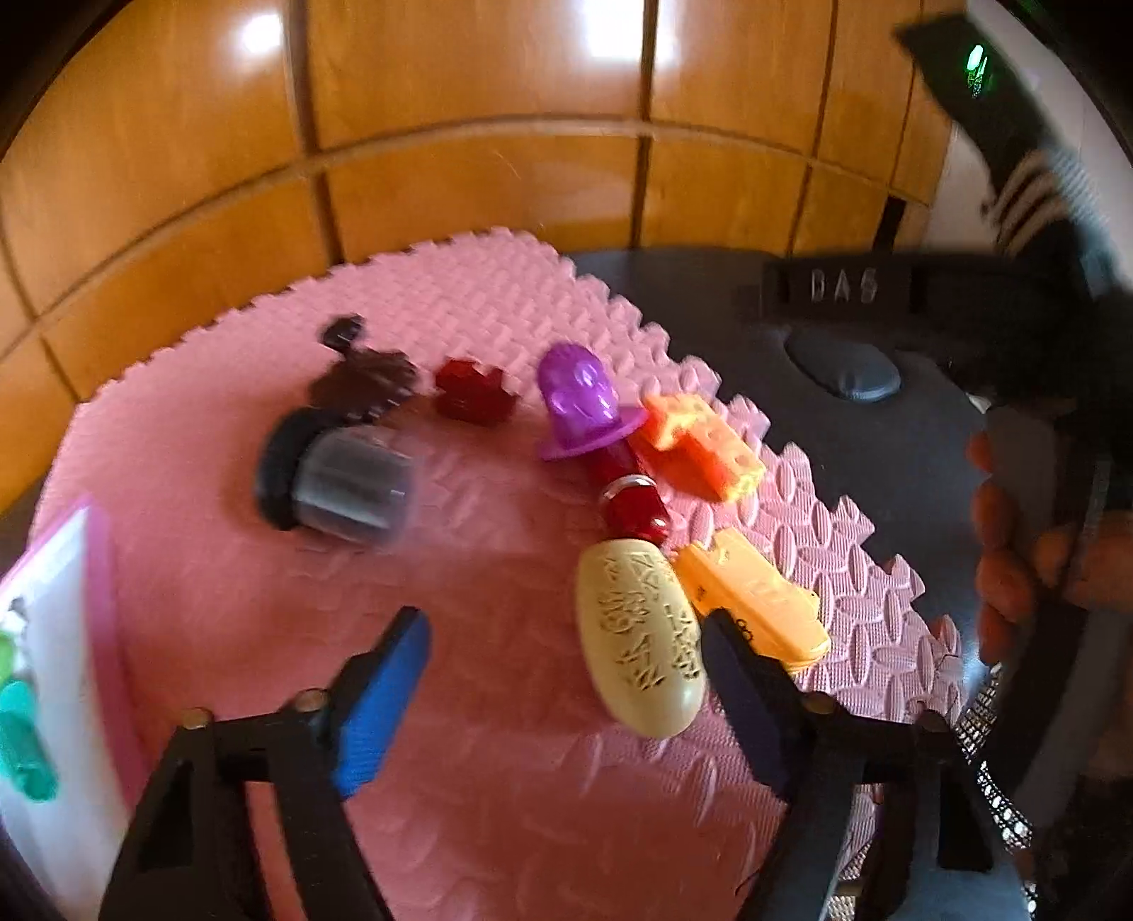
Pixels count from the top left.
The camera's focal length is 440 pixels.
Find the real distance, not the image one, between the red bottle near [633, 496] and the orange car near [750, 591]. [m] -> 0.062
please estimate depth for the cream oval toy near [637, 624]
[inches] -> 5.4
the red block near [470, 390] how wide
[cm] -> 4.6
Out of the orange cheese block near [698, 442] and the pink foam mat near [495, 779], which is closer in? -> pink foam mat
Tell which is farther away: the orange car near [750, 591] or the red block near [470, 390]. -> red block
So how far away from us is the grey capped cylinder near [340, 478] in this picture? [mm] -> 156
